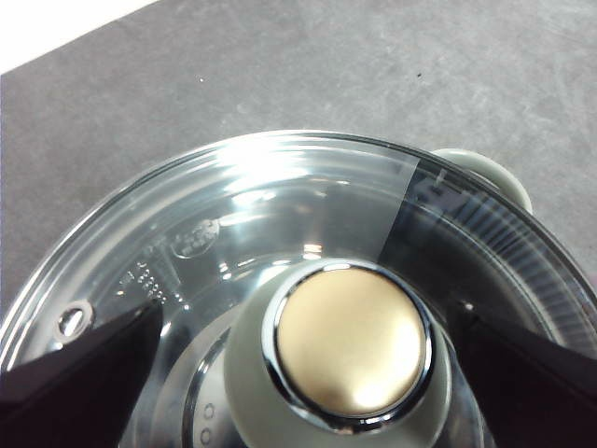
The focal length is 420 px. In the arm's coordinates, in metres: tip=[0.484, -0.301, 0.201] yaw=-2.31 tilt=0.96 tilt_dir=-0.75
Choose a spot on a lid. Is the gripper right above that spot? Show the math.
Lid: pixel (241, 209)
Where the gripper would land: (305, 310)
Gap right in the image ≈ -0.031 m
Gap up in the image ≈ 0.076 m
Image right, in the arm's axes = (cos(yaw), sin(yaw)) = (cos(-2.31), sin(-2.31)) = (-0.674, -0.739)
Image up, in the arm's axes = (-sin(yaw), cos(yaw)) = (0.739, -0.674)
Move = gap right * image right + gap up * image up = -0.031 * (-0.674, -0.739) + 0.076 * (0.739, -0.674) = (0.077, -0.028) m
Target = tip + move = (0.484, -0.301) + (0.077, -0.028) = (0.561, -0.329) m
Length of the move = sqrt(0.077^2 + (-0.028)^2) = 0.082 m
Lined up (within 0.02 m)? 0.082 >= 0.02, so no
